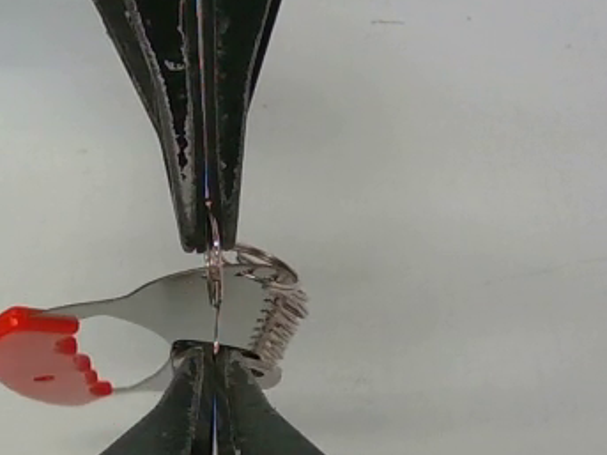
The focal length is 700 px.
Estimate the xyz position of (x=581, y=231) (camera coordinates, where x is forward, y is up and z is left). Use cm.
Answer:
(49.5, -0.4, -18.7)

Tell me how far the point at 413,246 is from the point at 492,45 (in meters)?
0.187

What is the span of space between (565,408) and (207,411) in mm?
383

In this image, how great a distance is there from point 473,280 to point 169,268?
0.194m

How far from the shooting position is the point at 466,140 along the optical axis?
1.647 feet

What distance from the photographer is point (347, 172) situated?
46.5 centimetres

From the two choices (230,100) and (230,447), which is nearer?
(230,447)

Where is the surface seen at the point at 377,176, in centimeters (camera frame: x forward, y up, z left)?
(47.0, 3.3, -4.8)

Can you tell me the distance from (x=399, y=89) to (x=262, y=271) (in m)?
0.350

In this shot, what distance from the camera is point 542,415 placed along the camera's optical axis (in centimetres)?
42.9

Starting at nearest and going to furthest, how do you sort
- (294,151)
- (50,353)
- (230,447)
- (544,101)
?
(230,447) < (50,353) < (294,151) < (544,101)

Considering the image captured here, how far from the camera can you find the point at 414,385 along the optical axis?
414 mm

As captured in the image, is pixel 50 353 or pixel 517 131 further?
pixel 517 131

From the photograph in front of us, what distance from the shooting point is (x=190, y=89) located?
13.7 cm

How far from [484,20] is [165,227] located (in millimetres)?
302

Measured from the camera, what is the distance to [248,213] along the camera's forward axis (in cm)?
43.4

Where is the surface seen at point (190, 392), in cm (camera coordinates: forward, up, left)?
(11.2, -2.7, 1.9)

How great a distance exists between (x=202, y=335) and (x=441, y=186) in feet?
1.064

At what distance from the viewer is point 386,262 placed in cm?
44.5

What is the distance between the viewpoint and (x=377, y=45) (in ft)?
1.697

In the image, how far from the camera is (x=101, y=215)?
40.6cm

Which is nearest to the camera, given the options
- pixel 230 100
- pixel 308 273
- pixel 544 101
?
pixel 230 100

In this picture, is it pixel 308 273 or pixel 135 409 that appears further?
pixel 308 273
